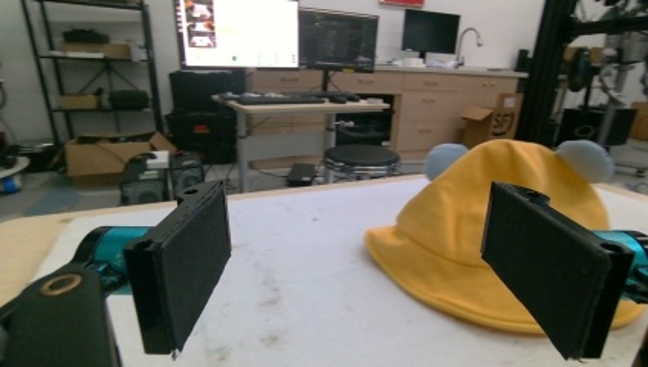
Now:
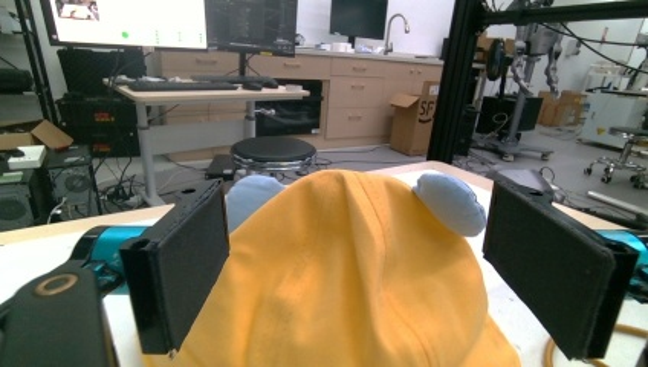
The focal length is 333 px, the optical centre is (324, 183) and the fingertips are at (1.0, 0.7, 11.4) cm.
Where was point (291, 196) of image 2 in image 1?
[474, 156]
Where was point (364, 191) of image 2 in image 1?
[525, 152]
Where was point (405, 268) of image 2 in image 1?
[553, 201]
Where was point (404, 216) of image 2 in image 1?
[550, 170]
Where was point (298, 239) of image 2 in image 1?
[479, 184]
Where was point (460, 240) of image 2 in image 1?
[589, 189]
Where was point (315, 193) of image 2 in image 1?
[491, 154]
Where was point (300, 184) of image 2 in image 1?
[480, 148]
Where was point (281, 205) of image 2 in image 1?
[468, 163]
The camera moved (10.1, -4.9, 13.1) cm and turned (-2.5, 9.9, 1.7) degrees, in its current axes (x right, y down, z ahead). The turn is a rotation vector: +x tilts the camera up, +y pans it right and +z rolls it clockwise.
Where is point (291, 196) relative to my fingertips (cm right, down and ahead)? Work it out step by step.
In image 1: (474, 156)
Lens distortion: small
Without the rotation = (474, 156) rotated by (2.5, -9.9, -1.7) degrees = (409, 140)
Shift in x = 409 - 291 = 118 px
Pixels from centre = 409 - 324 = 85 px
Depth = (focal length * move right - pixels from centre * move ahead) / shift = (333 * 10.1 - 85 * 13.1) / 118 = (3363.3 - 1113.5) / 118 = 2249.8 / 118 = 19.1 cm
Right of the camera = (x - centre x) * depth / focal length = (291 - 324) * 19.1 / 333 = -1.9 cm
Down from the camera = (y - centre y) * depth / focal length = (196 - 183) * 19.1 / 333 = 0.7 cm
From the fingertips = (right, down, depth) - fingertips = (-1.9, 0.7, 19.1) - (1.0, 0.7, 11.4) = (-2.9, 0.0, 7.7) cm
Between the fingers? no
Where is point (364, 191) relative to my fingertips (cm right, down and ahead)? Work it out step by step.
In image 1: (525, 152)
Lens distortion: small
Without the rotation = (525, 152) rotated by (2.5, -9.9, -1.7) degrees = (453, 136)
Shift in x = 453 - 364 = 89 px
Pixels from centre = 453 - 324 = 129 px
Depth = (focal length * move right - pixels from centre * move ahead) / shift = (333 * 10.1 - 129 * 13.1) / 89 = (3363.3 - 1689.9) / 89 = 1673.4 / 89 = 18.8 cm
Right of the camera = (x - centre x) * depth / focal length = (364 - 324) * 18.8 / 333 = 2.3 cm
Down from the camera = (y - centre y) * depth / focal length = (191 - 183) * 18.8 / 333 = 0.5 cm
From the fingertips = (right, down, depth) - fingertips = (2.3, 0.5, 18.8) - (1.0, 0.7, 11.4) = (1.3, -0.2, 7.4) cm
Between the fingers? no
